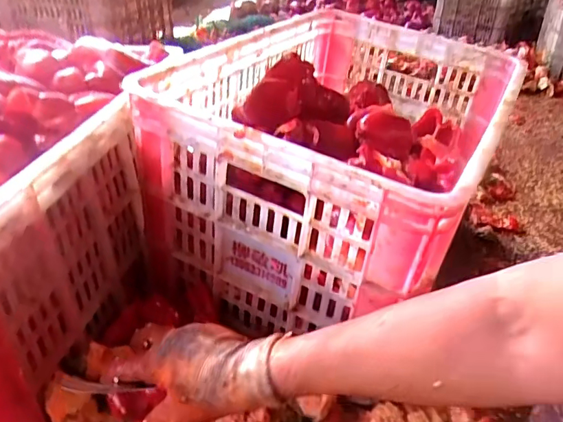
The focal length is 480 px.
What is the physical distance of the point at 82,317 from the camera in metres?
0.55

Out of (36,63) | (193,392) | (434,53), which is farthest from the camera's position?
(434,53)

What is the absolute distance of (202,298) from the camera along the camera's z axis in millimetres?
601

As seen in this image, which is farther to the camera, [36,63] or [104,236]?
[36,63]

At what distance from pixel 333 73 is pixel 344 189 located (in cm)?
69.7

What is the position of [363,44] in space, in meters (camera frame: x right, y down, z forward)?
(0.162, -0.325, 0.952)

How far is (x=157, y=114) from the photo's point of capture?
0.49 m

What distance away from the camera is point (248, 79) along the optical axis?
2.319 ft

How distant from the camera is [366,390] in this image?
0.34 m

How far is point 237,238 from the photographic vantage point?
525mm

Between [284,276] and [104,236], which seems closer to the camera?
[284,276]

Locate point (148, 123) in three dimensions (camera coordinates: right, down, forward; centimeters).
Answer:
(-13.5, -8.9, 50.5)

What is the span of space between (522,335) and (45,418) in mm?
451

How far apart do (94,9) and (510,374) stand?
63.61 inches

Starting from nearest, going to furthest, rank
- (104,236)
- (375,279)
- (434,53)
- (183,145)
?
(375,279)
(183,145)
(104,236)
(434,53)

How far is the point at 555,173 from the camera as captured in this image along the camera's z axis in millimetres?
1212

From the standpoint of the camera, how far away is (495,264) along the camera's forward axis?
85.0cm

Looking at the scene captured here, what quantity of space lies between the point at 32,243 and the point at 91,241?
0.10 metres

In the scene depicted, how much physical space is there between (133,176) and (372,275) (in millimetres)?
333

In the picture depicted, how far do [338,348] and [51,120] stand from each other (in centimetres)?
38.8

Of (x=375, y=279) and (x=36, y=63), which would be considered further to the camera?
(x=36, y=63)

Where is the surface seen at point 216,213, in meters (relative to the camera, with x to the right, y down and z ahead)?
(-0.068, 0.002, 0.516)

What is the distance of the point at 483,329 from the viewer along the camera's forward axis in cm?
30.4
